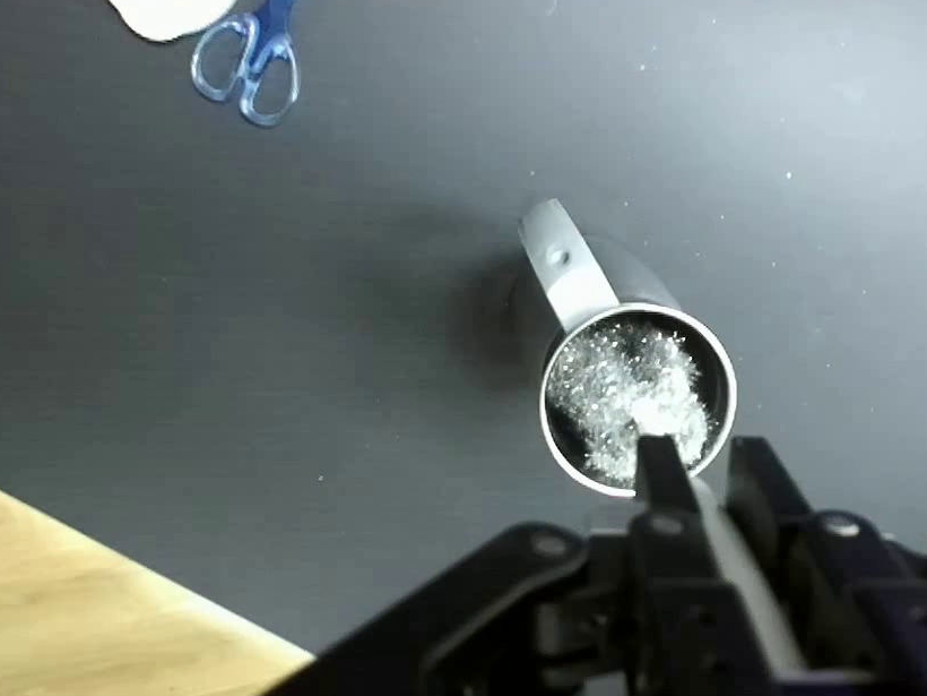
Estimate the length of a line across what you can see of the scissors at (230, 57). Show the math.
Physical size: about 6.2 cm
Opposite edges: (192, 57), (295, 57)
Apparent size = 295 - 192 = 103 px
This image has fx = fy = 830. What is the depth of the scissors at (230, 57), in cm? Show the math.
Depth = focal length * physical size / apparent size = 830 * 6.2 / 103 = 50.0 cm
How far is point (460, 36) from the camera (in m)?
0.521
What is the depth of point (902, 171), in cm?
56.7
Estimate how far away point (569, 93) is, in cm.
53.5
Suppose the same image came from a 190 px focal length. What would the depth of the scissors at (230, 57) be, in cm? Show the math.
Depth = focal length * physical size / apparent size = 190 * 6.2 / 103 = 11.4 cm
